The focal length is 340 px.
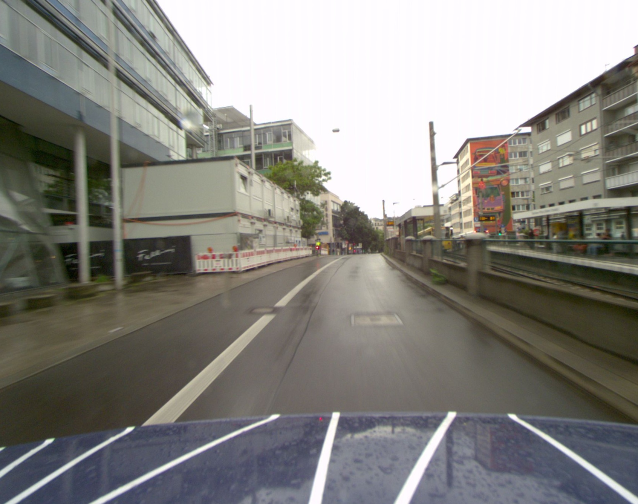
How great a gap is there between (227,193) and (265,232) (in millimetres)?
5060

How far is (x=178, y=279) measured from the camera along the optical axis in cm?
1627

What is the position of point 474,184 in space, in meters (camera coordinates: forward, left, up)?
(71.18, -33.27, 14.39)

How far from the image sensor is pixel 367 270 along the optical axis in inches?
678

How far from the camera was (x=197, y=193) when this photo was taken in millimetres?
17513

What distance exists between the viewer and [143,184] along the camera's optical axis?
17.9m

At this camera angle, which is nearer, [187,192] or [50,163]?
[187,192]

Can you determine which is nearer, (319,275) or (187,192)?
(319,275)

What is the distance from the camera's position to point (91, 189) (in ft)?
80.5

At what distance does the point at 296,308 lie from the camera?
27.4ft

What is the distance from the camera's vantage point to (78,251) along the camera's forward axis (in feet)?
56.8

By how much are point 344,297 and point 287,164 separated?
29.8 meters

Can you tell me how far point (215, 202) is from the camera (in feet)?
57.0

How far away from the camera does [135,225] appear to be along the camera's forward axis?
18012 millimetres

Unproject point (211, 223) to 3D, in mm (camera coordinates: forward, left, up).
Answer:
(17474, 5331, 1439)

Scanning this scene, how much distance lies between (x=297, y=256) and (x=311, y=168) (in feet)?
41.1

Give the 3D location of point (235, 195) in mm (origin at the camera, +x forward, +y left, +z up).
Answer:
(17218, 4138, 2831)

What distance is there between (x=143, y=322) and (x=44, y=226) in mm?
12035

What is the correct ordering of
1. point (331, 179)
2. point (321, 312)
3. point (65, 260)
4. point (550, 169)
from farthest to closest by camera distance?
point (550, 169), point (331, 179), point (65, 260), point (321, 312)

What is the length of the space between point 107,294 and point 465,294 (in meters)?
11.9

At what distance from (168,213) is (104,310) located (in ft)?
30.9

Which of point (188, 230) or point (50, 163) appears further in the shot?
point (50, 163)

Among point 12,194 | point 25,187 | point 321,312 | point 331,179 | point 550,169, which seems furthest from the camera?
point 550,169
